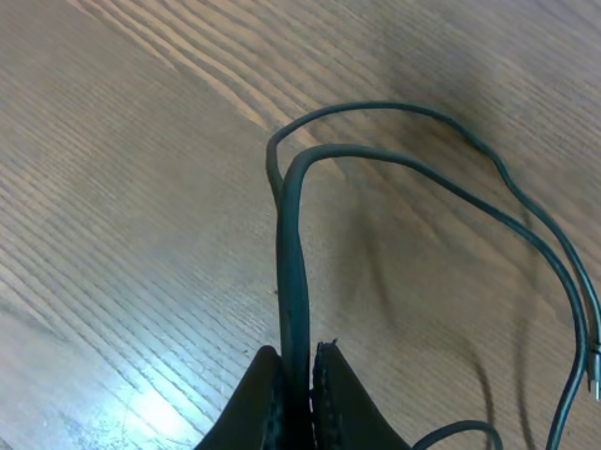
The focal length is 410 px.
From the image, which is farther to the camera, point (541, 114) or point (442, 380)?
point (541, 114)

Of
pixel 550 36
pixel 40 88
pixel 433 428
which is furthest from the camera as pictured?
pixel 550 36

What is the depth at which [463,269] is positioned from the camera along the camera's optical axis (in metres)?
0.262

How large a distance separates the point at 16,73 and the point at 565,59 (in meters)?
0.383

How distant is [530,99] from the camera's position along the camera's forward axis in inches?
11.20

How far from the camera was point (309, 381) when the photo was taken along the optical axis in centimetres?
8.0

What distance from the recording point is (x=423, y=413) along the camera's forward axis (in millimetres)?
247

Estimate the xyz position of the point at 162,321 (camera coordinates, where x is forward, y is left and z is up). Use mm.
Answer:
(248, 85, -60)

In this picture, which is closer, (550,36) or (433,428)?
(433,428)

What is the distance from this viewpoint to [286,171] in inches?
10.54

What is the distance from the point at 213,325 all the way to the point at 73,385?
3.55 inches

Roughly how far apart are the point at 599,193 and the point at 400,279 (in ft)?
0.495

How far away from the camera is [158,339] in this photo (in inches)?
9.70

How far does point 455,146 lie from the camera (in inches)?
10.87

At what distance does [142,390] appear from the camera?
241 millimetres

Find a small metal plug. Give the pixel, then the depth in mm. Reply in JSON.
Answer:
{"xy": [600, 370], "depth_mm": 255}

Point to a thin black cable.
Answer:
(292, 250)

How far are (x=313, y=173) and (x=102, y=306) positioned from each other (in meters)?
0.157

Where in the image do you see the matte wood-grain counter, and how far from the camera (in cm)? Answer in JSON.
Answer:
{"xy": [40, 188], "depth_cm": 25.8}

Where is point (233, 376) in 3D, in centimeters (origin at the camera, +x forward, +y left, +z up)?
(24.5, 4.1, -9.2)
